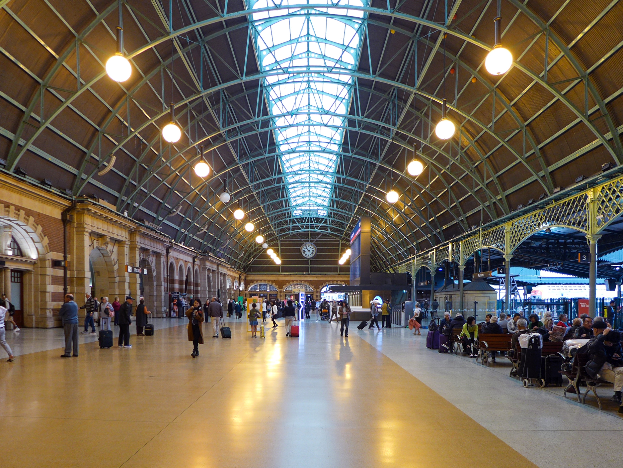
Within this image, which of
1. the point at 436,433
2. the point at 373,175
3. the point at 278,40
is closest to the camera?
the point at 436,433

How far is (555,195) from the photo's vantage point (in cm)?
1965

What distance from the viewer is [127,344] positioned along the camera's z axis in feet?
52.4

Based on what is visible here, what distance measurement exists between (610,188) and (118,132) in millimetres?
21857

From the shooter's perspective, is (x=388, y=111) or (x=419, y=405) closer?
(x=419, y=405)

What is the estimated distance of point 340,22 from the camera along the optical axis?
22563 mm

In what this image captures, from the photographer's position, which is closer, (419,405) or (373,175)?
(419,405)

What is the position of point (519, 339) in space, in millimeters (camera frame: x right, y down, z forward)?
(4453, 2250, 10364)

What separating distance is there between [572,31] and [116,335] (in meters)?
20.3

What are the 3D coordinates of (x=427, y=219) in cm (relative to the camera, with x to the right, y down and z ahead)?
(941, -115, 3920)

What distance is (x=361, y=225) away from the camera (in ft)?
148

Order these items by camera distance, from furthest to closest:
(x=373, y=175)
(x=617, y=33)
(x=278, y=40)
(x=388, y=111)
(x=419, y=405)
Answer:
(x=373, y=175) → (x=388, y=111) → (x=278, y=40) → (x=617, y=33) → (x=419, y=405)

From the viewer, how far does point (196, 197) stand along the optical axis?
39.5 m

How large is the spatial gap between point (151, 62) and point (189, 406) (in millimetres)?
17996

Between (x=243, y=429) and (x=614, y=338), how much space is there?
20.3 feet

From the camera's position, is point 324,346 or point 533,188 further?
point 533,188

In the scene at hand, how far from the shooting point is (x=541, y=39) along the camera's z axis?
16.4 metres

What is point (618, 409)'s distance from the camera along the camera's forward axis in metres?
7.90

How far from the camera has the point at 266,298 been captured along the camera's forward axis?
250 ft

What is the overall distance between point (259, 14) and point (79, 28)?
732cm

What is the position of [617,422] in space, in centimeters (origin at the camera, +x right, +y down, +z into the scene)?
(447, 275, 711)

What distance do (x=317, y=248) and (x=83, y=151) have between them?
5493cm

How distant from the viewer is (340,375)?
11.0 m
